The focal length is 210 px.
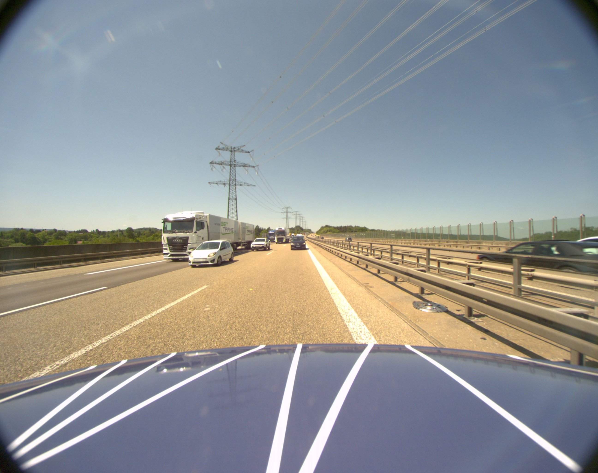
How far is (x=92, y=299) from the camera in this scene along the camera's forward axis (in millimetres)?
6306

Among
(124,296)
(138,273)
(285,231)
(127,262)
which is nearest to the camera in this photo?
(124,296)

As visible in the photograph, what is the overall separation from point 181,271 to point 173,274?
1.39m

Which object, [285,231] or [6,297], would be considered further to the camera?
[285,231]

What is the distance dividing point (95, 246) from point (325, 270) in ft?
62.2

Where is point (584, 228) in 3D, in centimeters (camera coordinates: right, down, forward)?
(2470, -88, 1824)

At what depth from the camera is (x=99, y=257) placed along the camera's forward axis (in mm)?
15899

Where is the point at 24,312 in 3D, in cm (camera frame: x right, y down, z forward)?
(-685, 182, 522)

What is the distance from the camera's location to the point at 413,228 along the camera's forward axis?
151 feet

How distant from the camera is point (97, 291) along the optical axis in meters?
7.24

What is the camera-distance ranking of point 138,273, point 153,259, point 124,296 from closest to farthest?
1. point 124,296
2. point 138,273
3. point 153,259

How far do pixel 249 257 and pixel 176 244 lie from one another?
5367 millimetres

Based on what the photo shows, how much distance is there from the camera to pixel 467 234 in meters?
30.4

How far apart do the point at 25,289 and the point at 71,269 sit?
6854 millimetres

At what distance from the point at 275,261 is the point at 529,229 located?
27.2m

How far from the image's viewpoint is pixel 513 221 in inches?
952

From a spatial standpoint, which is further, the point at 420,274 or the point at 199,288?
the point at 420,274

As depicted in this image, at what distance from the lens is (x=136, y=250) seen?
68.8 feet

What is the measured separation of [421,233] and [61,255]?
49350 millimetres

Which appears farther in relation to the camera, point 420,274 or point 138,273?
point 138,273

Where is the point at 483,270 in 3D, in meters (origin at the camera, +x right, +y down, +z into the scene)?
(4.84, 0.84, 5.55)

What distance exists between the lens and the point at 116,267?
13932mm

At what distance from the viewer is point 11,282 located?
9602 millimetres
